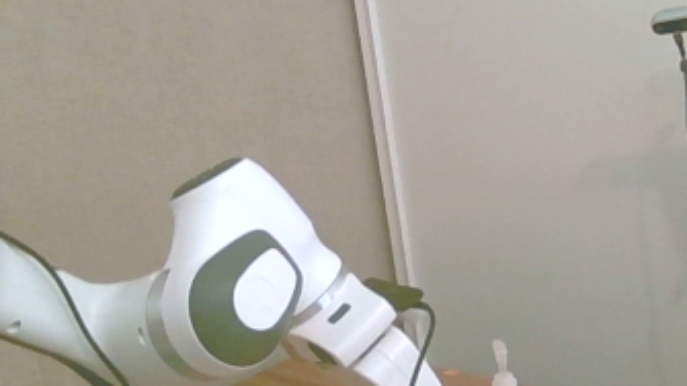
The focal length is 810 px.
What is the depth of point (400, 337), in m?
0.665
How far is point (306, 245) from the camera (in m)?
0.671
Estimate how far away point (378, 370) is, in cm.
65.4
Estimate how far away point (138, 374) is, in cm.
61.8
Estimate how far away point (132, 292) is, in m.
0.641
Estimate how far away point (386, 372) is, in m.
0.655
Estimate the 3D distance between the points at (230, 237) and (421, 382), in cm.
19.3
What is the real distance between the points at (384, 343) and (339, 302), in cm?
5.5
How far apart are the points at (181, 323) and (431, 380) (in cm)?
20.9
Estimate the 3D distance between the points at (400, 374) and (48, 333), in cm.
26.6
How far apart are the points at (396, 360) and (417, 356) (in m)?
0.018
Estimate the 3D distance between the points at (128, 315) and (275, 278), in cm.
11.7
